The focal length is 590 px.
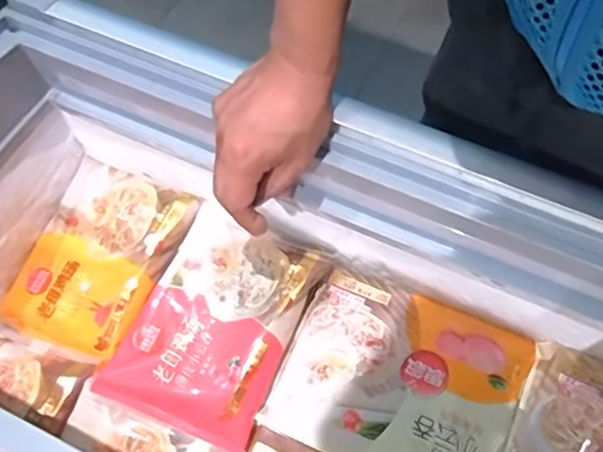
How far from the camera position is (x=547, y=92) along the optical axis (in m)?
0.458

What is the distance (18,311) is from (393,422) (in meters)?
0.428

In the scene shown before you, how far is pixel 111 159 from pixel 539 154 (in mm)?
474

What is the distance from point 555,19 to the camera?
0.286 m

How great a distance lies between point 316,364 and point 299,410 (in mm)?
48

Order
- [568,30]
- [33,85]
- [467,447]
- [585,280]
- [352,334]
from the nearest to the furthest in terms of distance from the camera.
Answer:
[568,30] < [585,280] < [467,447] < [352,334] < [33,85]

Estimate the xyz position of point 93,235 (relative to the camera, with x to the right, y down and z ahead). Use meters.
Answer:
(-0.230, 0.012, 0.690)

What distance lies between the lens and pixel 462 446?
546mm

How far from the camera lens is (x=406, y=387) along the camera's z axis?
57.3 centimetres

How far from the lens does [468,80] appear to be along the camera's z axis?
0.594 meters

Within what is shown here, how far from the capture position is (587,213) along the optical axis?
0.440m

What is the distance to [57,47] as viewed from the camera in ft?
1.986

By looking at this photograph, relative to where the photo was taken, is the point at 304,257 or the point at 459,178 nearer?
the point at 459,178

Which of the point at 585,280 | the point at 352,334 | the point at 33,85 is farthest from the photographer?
the point at 33,85

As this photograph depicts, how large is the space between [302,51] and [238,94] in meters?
0.063

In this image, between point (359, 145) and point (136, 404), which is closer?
point (359, 145)

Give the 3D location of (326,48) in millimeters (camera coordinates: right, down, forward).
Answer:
(20, -131, 436)

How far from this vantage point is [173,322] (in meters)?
0.613

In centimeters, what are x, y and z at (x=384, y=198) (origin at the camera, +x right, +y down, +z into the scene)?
(7.3, -2.4, 50.8)

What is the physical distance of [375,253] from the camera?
0.597 meters

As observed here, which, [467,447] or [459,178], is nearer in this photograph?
[459,178]

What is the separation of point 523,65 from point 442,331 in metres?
0.274

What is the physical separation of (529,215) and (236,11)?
1.478 m
